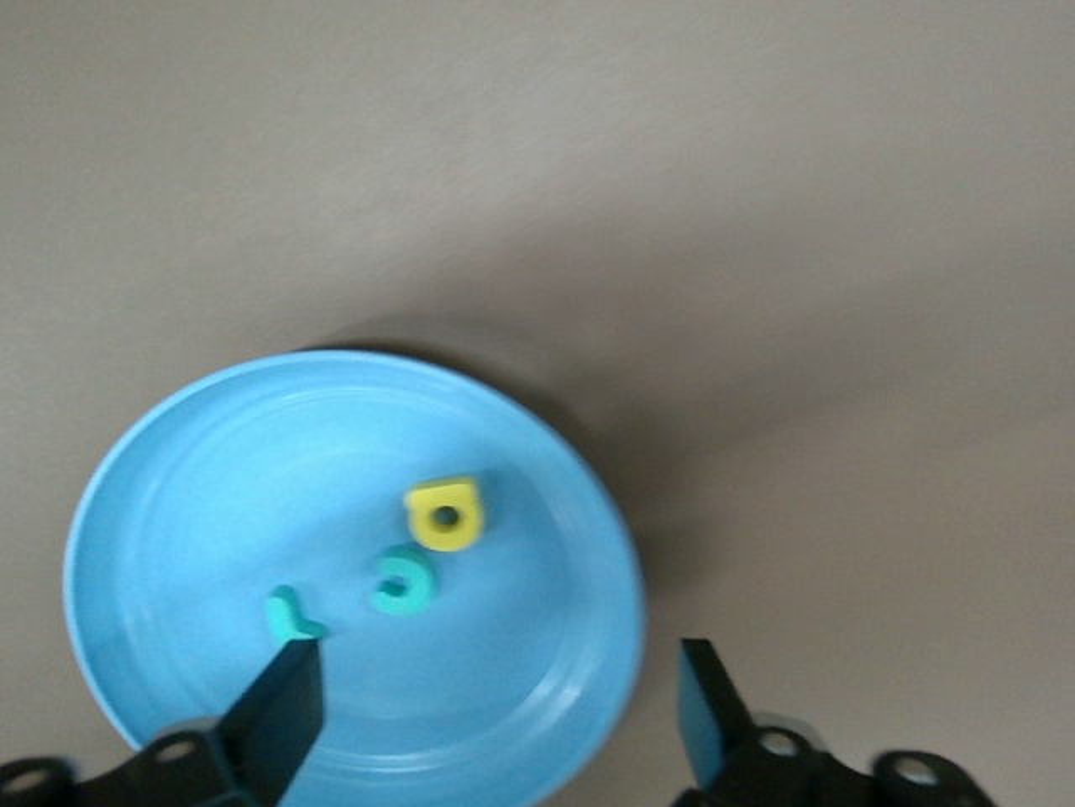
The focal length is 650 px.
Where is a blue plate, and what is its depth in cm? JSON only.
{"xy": [202, 486], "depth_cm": 22.9}
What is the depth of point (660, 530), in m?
0.246
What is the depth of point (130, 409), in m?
0.229
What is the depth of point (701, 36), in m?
0.199
